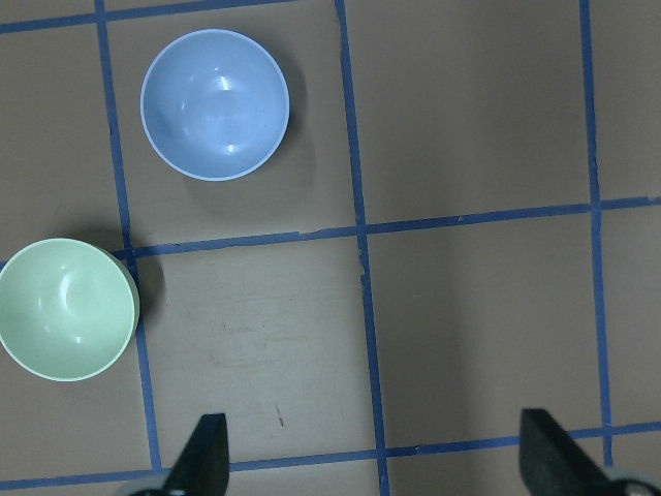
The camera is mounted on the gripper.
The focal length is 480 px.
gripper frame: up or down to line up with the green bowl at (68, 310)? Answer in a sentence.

It's down in the gripper's frame.

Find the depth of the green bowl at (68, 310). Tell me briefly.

About 19.5 inches.

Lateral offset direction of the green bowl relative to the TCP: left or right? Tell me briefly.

Left!

